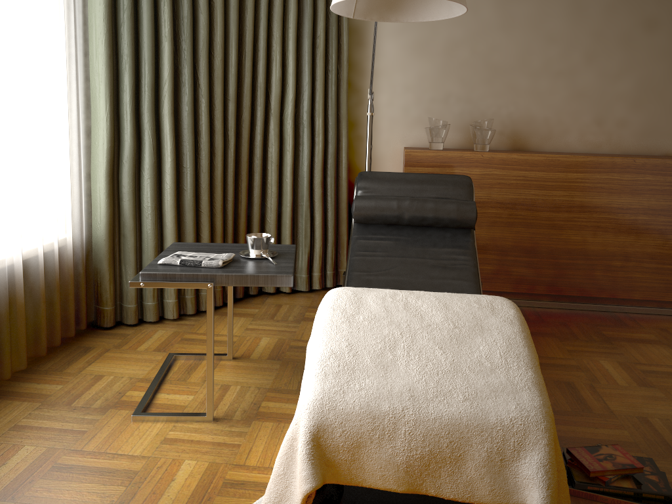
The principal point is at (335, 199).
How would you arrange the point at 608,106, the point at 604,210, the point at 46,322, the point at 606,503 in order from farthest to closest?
the point at 608,106, the point at 604,210, the point at 46,322, the point at 606,503

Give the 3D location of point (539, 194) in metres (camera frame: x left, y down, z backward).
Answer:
(-1.16, -0.03, -3.31)

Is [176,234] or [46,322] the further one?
[176,234]

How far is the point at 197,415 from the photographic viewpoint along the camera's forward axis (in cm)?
200

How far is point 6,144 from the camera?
215cm

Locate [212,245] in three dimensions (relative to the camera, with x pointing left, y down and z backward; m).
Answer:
(0.51, 0.19, -2.39)

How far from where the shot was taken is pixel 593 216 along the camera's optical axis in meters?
3.30

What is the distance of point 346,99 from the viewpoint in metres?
3.56

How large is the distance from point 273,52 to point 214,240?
1097 mm

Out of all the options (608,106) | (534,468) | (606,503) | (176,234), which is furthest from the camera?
(608,106)

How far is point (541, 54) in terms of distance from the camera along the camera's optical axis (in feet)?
11.9

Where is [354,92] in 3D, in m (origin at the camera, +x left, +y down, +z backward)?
(-0.12, -0.70, -3.78)

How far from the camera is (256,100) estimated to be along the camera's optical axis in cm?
325

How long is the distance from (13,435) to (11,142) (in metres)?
1.03

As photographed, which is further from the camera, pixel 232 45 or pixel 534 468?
pixel 232 45

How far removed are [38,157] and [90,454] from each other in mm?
1168

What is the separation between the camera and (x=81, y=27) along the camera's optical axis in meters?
2.62

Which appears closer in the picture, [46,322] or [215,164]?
[46,322]

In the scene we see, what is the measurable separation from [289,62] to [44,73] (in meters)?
1.35

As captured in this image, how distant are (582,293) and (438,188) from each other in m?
1.25

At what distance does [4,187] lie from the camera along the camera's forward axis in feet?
7.05

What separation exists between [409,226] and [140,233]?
4.39ft

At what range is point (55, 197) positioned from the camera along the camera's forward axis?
2440 mm
